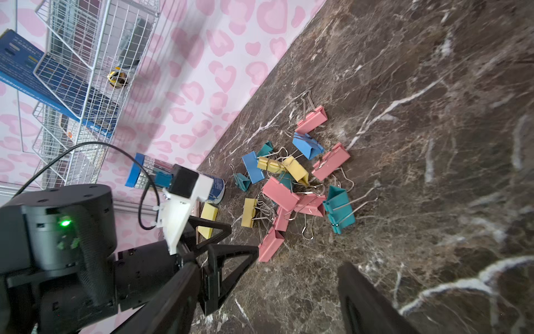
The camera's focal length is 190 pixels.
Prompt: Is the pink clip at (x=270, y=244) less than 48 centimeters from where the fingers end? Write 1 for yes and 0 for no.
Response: 1

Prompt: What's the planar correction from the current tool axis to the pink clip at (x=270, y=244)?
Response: 0.6 centimeters to the right, then 14.1 centimeters down

